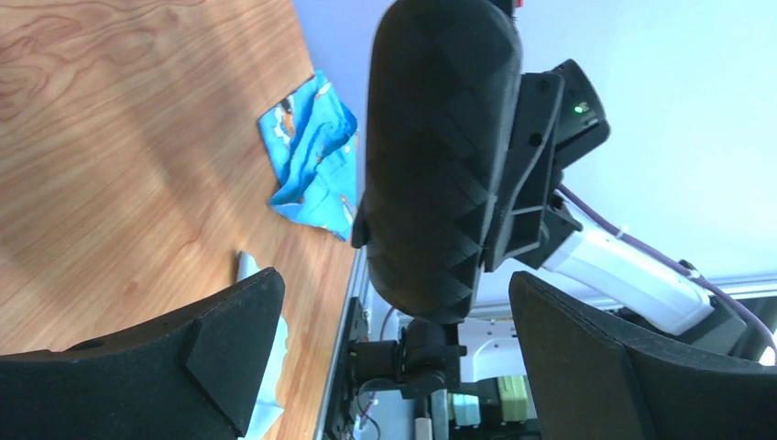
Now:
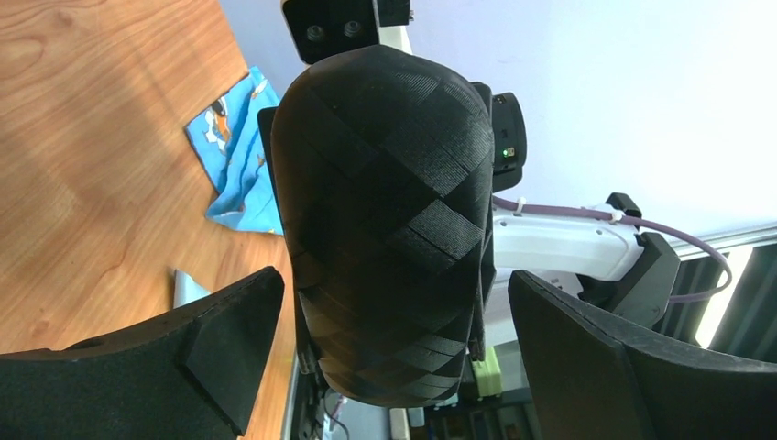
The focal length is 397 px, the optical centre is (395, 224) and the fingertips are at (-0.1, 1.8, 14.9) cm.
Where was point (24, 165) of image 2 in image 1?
[131, 141]
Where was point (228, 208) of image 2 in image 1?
[289, 199]
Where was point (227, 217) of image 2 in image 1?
[287, 208]
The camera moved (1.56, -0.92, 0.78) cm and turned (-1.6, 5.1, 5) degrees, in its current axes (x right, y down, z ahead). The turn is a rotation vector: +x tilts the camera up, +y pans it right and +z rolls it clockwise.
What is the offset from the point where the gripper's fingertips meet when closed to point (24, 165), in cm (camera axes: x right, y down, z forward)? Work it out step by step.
Match in image 1: (131, 141)
Lens distortion: small
Corrected for the turn = (131, 141) rotated by (1.6, -5.1, -5) degrees = (68, 150)
Disparity in x = 68 - 24 = 44 px
Pixels from centre = 68 - 395 = -327 px
Depth = (focal length * move right - pixels from centre * move ahead) / disparity = (397 * 1.56 - (-327) * 0.78) / 44 = (619.32 - (-255.06)) / 44 = 874.38 / 44 = 19.9 cm
Right of the camera: about -18.9 cm
Down from the camera: about -3.0 cm
Offset = (right, down, depth) - fingertips = (-18.9, -3.0, 19.9) - (-0.1, 1.8, 14.9) = (-18.8, -4.8, 5.0) cm
Between the fingers? no
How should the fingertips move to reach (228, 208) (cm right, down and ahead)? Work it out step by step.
Match in image 1: (289, 199)
Lens distortion: small
Corrected for the turn = (289, 199) rotated by (1.6, -5.1, -5) degrees = (248, 198)
Disparity in x = 248 - 228 = 20 px
Pixels from centre = 248 - 395 = -147 px
Depth = (focal length * move right - pixels from centre * move ahead) / disparity = (397 * 1.56 - (-147) * 0.78) / 20 = (619.32 - (-114.66)) / 20 = 733.98 / 20 = 36.7 cm
Right of the camera = (x - centre x) * depth / focal length = (228 - 395) * 36.7 / 397 = -15.4 cm
Down from the camera = (y - centre y) * depth / focal length = (208 - 224) * 36.7 / 397 = -1.5 cm
Offset = (right, down, depth) - fingertips = (-15.4, -1.5, 36.7) - (-0.1, 1.8, 14.9) = (-15.3, -3.3, 21.8) cm
Between the fingers? no
